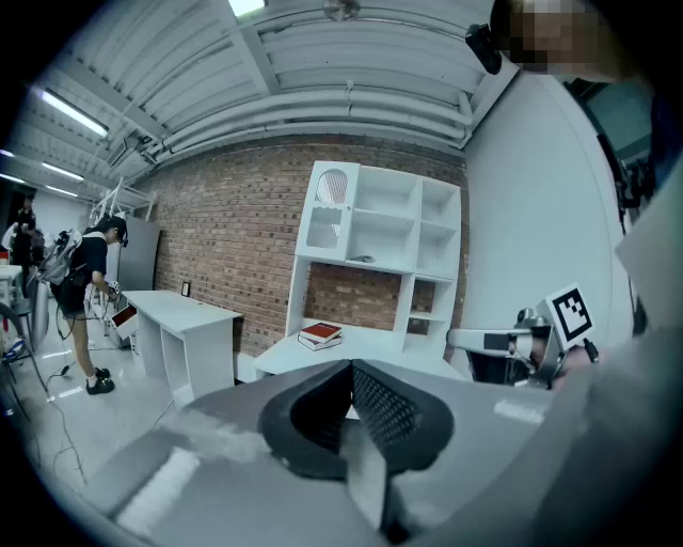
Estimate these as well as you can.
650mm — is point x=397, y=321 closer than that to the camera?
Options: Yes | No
No
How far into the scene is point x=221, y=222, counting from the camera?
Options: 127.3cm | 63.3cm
127.3cm
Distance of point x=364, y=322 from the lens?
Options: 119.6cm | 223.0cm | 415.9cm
119.6cm
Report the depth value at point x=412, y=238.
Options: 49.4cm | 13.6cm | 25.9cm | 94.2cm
94.2cm
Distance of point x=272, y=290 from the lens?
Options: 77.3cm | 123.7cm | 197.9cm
123.7cm
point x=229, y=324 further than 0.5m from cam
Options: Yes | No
Yes
